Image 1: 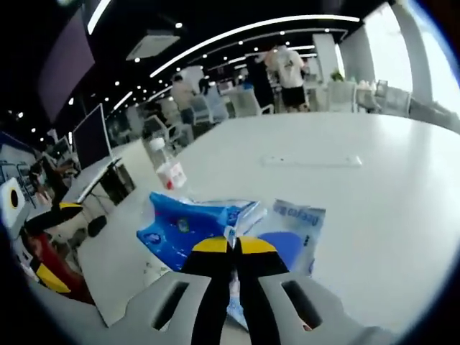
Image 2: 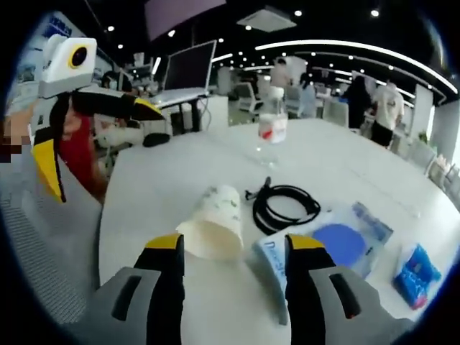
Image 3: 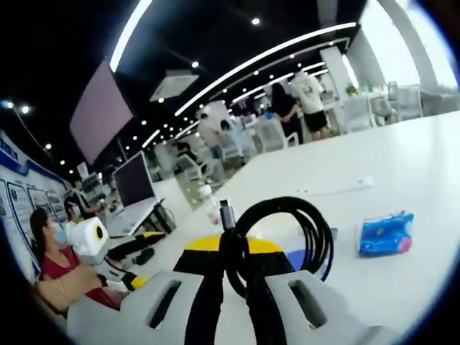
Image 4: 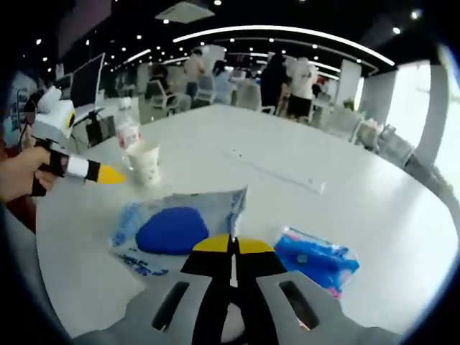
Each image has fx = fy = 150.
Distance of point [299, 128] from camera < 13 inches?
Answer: no
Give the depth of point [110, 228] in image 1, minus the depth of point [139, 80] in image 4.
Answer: -126.3 inches
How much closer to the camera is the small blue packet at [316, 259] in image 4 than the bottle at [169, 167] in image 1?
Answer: 5.8 inches
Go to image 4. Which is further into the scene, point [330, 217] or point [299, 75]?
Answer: point [299, 75]
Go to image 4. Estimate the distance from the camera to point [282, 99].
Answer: 88.9 inches
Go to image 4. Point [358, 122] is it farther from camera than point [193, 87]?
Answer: no
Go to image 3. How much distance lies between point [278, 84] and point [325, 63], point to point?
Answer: 126.4 inches
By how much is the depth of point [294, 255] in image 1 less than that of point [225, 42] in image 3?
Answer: 88.8 inches
